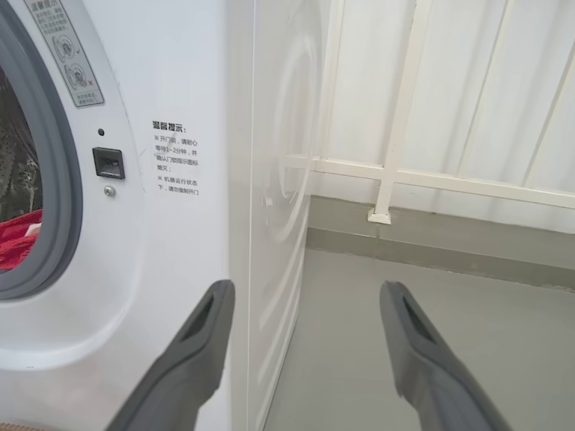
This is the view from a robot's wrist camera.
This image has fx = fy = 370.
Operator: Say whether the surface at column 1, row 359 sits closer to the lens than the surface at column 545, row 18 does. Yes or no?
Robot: yes
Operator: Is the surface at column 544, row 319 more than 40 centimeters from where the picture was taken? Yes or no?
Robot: yes
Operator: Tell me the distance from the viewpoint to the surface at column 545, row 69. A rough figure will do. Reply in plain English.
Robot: Its depth is about 94 centimeters.
